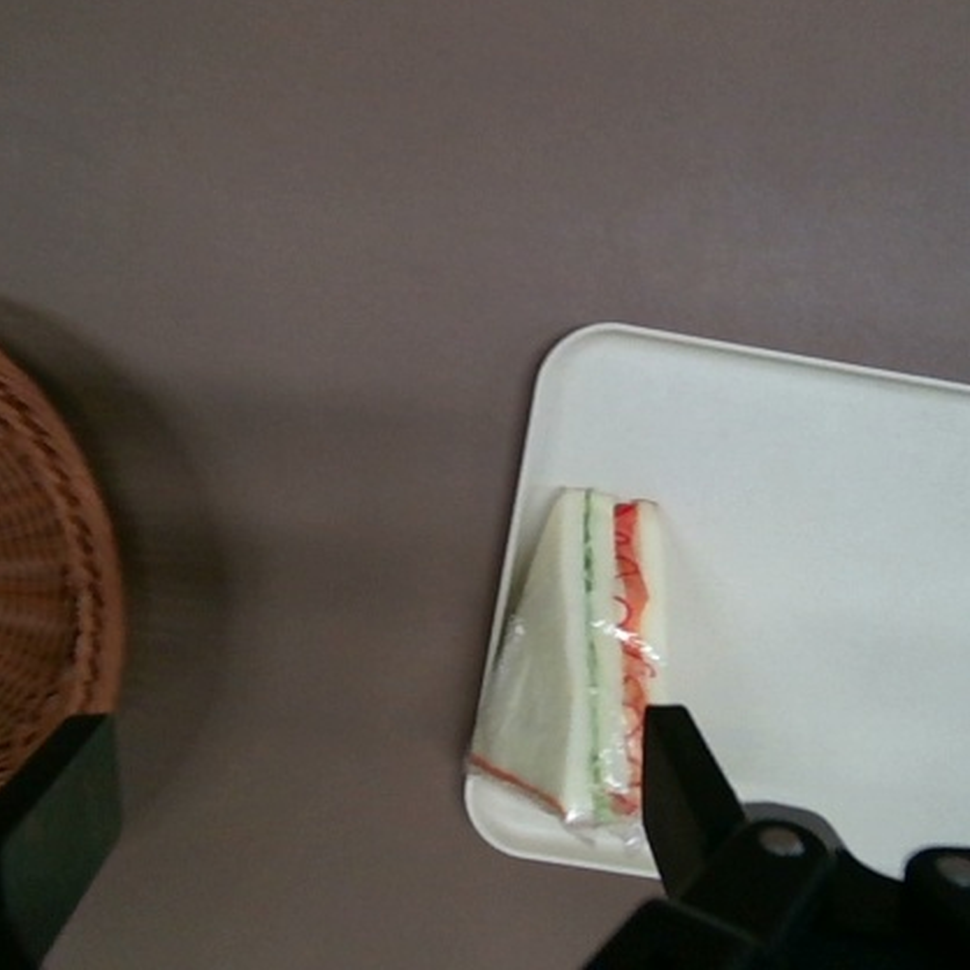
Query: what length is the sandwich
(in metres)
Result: 0.143 m
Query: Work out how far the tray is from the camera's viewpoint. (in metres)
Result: 0.435 m
